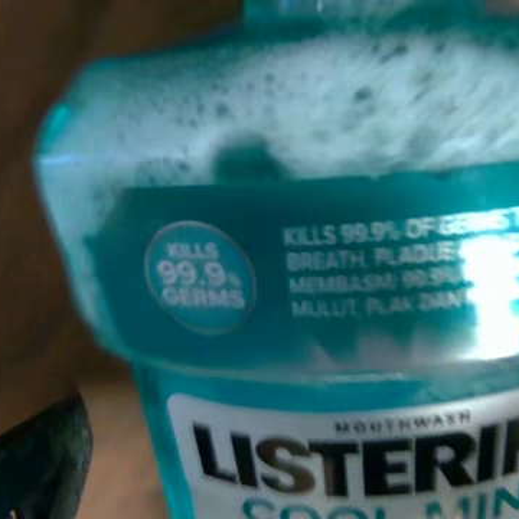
What planar nudge makes the fingers point straight at the blue Listerine mouthwash bottle? Right 1.0 cm and up 5.7 cm
